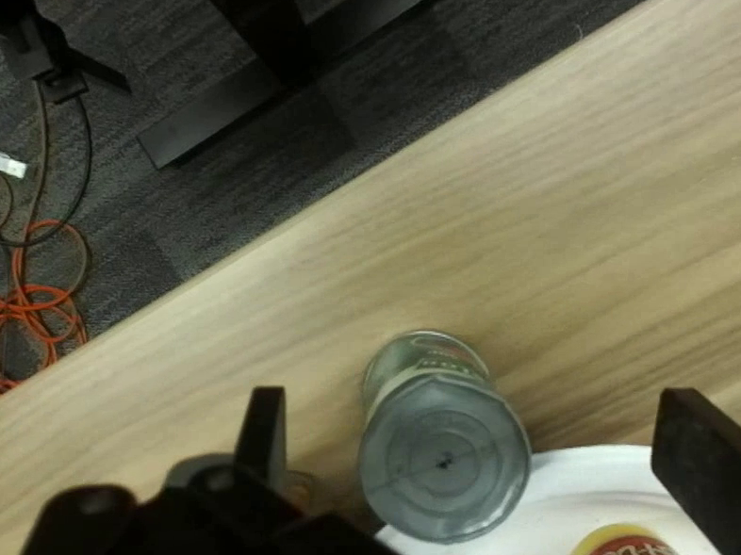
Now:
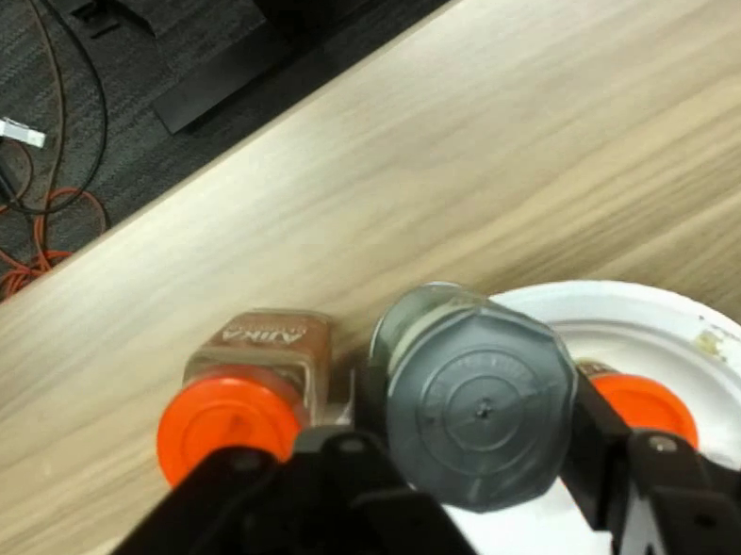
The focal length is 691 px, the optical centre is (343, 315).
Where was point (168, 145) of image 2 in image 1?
[154, 179]
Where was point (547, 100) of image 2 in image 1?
[579, 232]
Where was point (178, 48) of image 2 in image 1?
[167, 80]
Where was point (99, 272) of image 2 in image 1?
[35, 414]
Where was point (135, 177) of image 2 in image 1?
[119, 211]
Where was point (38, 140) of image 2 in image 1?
[18, 171]
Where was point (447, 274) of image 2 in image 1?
hidden
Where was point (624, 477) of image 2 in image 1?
on the gripper
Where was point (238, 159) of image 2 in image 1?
[206, 288]
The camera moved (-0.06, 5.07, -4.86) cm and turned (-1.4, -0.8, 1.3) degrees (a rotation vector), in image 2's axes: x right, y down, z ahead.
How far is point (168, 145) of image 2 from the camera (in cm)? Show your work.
In image 1: (154, 179)
Lens distortion: small
Corrected for the turn = (154, 179) rotated by (1.4, 0.8, -1.3) degrees = (160, 166)
Disparity in y = 166 - 145 = 21 px
Pixels from centre = 166 - 315 = -149 px
Depth = (focal length · move down - pixels from centre · move ahead) / disparity = (691 · 5.07 - (-149) · (-4.86)) / 21 = (3503.37 - 724.14) / 21 = 2779.23 / 21 = 132.3 cm
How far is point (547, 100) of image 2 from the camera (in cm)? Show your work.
In image 1: (579, 232)
Lens distortion: small
Corrected for the turn = (579, 232) rotated by (1.4, 0.8, -1.3) degrees = (588, 209)
Disparity in y = 209 - 100 = 109 px
Pixels from centre = 209 - 315 = -106 px
Depth = (focal length · move down - pixels from centre · move ahead) / disparity = (691 · 5.07 - (-106) · (-4.86)) / 109 = (3503.37 - 515.16) / 109 = 2988.21 / 109 = 27.4 cm
